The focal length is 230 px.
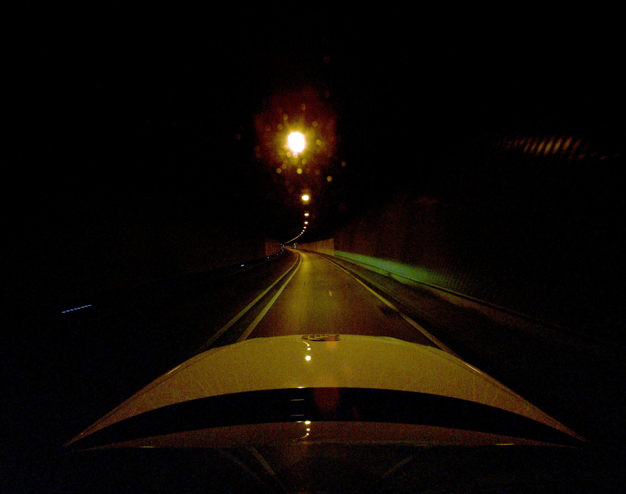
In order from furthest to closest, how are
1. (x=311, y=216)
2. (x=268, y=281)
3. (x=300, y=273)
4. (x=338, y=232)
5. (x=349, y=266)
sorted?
(x=338, y=232) > (x=311, y=216) > (x=349, y=266) > (x=300, y=273) > (x=268, y=281)

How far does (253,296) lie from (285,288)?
5.01 ft

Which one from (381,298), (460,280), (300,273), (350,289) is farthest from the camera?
(300,273)

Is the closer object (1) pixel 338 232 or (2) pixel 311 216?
(2) pixel 311 216

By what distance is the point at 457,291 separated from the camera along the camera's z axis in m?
5.37

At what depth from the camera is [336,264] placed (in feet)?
63.4

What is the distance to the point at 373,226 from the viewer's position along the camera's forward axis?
13354 millimetres

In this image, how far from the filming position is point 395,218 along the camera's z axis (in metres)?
9.55

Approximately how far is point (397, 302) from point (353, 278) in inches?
181

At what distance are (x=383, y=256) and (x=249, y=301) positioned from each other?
6868mm

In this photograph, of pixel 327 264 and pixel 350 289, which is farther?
pixel 327 264

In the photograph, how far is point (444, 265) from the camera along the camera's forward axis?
5918 mm

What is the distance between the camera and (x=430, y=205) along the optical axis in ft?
21.8

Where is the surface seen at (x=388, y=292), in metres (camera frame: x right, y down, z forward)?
(2.25, 1.46, 7.41)

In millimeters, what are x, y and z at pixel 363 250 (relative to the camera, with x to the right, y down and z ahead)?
(3094, 324, 15670)

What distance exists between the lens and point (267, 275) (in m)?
12.7

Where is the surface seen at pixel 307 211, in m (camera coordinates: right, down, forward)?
(-0.95, -3.11, 21.42)

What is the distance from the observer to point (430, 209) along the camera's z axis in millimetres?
6678

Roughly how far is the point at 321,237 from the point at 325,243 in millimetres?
6139

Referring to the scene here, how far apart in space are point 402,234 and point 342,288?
3066 mm

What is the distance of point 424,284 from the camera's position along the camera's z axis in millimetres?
7119

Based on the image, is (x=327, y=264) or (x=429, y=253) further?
(x=327, y=264)

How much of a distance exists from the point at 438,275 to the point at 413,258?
1.65 meters
